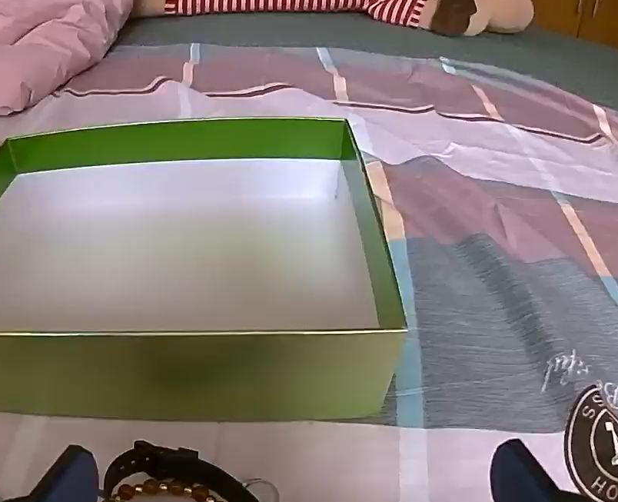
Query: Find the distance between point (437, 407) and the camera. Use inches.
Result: Approximately 9.6in.
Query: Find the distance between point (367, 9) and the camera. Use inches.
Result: Approximately 37.2in.
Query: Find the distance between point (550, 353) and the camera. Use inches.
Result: Approximately 10.2in.
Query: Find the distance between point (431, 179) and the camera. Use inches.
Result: Approximately 16.0in.
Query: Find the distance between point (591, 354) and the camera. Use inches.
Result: Approximately 10.7in.
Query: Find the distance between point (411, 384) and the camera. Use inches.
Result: Approximately 10.0in.
